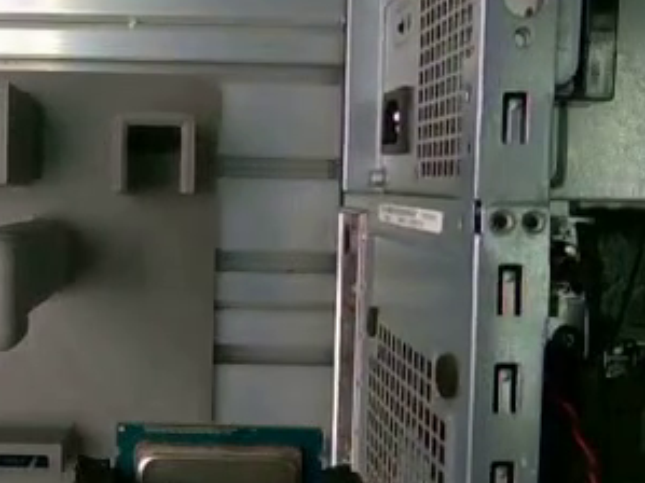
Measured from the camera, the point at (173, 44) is 35.1 cm away.
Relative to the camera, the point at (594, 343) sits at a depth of 36.7 cm.
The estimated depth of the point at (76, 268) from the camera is 34.5 cm.
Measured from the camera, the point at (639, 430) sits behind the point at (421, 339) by 13.8 cm.
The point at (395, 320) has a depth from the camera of 26.5 cm.
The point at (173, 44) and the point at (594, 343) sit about 21.1 cm from each other.
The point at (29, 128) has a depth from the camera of 32.9 cm.
